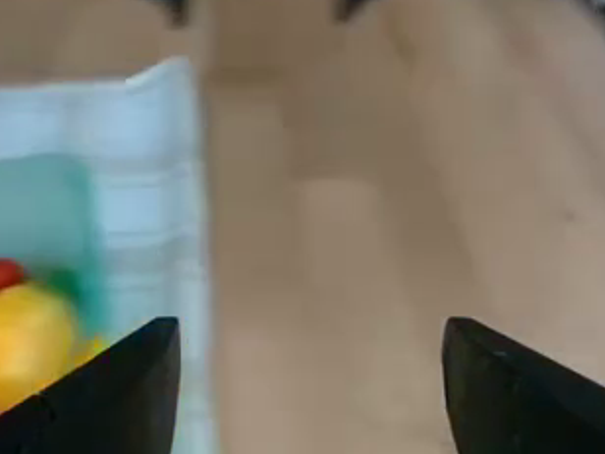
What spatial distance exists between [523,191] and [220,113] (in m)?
0.203

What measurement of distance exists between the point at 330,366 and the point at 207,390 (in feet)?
0.202

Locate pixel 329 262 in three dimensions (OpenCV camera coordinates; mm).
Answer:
(14, 20, 353)

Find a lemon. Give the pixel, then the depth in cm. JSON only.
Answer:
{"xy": [12, 344], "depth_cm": 25.3}

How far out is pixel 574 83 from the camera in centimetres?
48.6

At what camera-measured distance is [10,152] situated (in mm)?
389

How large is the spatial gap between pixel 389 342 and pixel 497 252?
92mm

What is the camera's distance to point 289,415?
11.42 inches

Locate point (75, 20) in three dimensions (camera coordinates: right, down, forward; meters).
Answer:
(-0.184, -0.167, 0.504)

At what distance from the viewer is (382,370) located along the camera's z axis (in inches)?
12.21

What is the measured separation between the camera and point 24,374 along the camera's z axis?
0.835 feet

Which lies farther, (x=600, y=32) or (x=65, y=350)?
(x=600, y=32)

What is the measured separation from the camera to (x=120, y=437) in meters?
0.072

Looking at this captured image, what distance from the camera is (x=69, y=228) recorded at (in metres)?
0.319

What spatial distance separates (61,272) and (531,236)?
0.264 m

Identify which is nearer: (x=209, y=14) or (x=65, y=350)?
(x=65, y=350)

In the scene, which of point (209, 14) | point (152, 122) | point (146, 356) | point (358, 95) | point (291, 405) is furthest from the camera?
point (209, 14)

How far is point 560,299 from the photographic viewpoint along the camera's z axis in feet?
1.141
